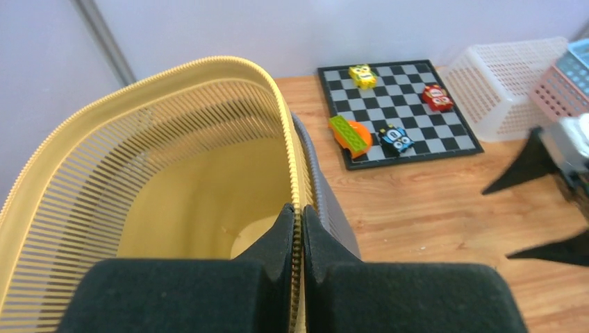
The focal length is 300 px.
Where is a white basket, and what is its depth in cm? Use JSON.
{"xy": [492, 76], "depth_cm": 67.5}
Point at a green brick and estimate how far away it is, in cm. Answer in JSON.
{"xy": [340, 125], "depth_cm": 64.6}
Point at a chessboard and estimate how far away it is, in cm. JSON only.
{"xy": [387, 104], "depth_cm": 72.6}
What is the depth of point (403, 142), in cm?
64.3
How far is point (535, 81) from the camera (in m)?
0.670
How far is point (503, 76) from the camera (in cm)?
67.7
